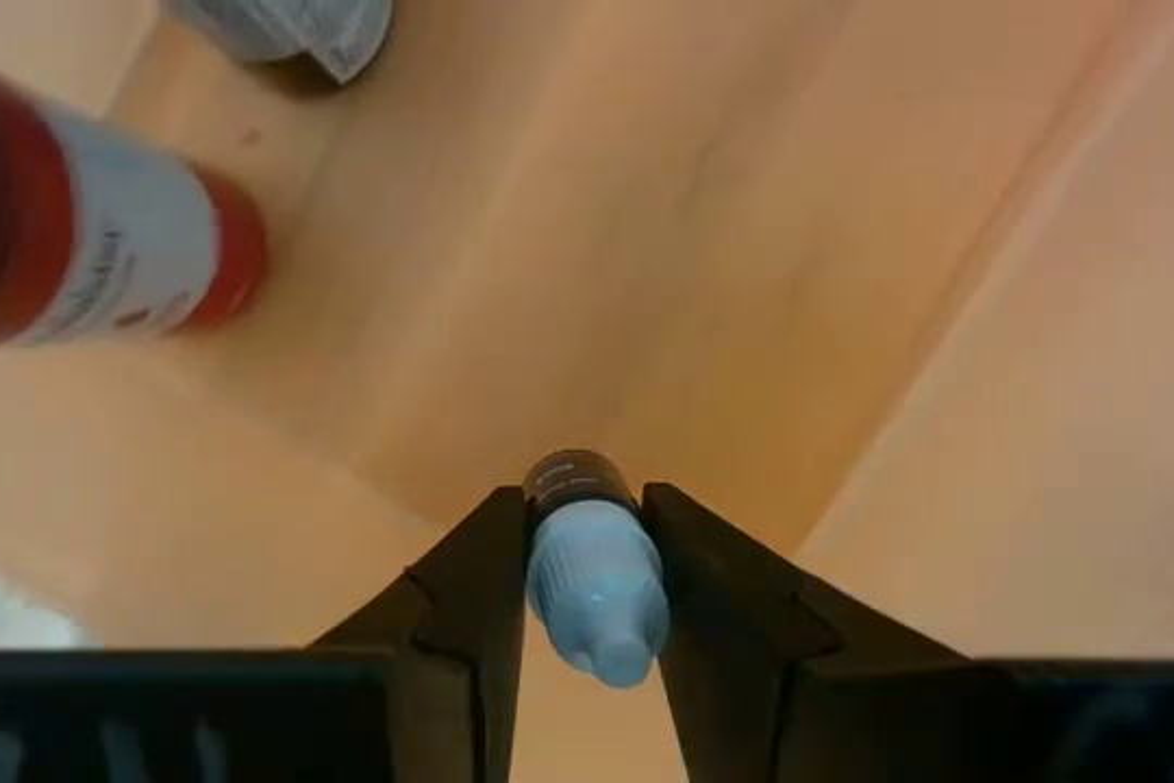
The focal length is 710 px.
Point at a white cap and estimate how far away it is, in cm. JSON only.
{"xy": [596, 590], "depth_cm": 8.0}
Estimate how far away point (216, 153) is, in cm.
14.2
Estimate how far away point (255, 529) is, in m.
0.152
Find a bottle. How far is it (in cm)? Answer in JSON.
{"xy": [27, 231], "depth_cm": 7.7}
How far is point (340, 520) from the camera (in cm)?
15.1
